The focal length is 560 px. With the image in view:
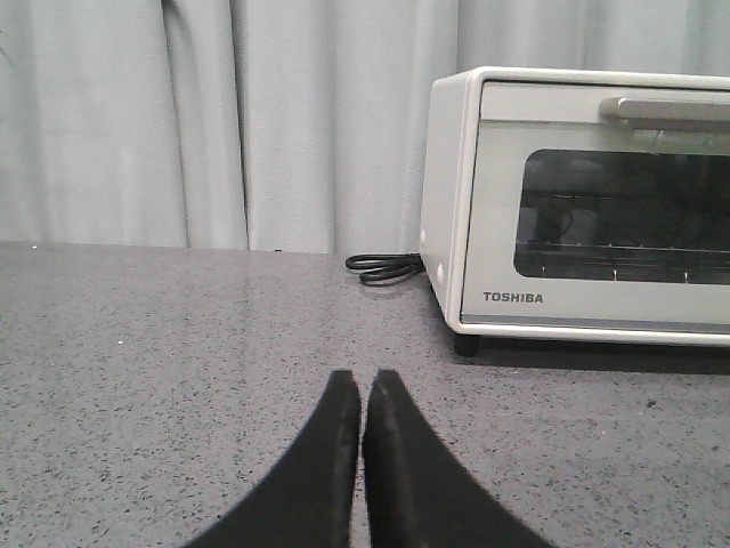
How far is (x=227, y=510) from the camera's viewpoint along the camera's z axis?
259 millimetres

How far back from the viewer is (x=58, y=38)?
638 mm

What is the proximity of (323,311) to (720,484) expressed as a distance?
31.4 cm

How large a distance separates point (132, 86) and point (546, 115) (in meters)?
0.484

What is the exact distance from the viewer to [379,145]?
0.672 metres

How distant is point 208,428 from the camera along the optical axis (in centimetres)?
32.1

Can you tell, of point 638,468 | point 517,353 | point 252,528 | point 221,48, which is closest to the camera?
point 252,528

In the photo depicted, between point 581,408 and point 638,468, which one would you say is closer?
point 638,468

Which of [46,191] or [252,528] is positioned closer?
[252,528]

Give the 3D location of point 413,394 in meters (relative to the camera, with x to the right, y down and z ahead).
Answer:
(0.031, 0.093, 0.367)

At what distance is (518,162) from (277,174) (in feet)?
1.183

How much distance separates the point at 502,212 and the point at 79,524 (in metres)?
0.292

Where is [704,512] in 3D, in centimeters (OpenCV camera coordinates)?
(16.0, 12.3, 26.8)

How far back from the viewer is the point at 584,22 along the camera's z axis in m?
0.657

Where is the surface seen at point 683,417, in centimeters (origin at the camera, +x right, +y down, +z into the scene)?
(19.8, 10.3, 35.3)

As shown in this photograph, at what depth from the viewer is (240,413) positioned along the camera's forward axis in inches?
13.26

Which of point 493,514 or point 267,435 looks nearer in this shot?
point 493,514

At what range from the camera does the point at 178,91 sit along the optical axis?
647 millimetres

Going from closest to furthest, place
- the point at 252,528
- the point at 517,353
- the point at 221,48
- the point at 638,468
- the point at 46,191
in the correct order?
the point at 252,528 < the point at 638,468 < the point at 517,353 < the point at 221,48 < the point at 46,191

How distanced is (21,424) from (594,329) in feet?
1.159

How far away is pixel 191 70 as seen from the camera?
2.096 ft

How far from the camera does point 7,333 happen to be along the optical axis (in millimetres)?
433

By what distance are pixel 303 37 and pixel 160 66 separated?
0.165 m
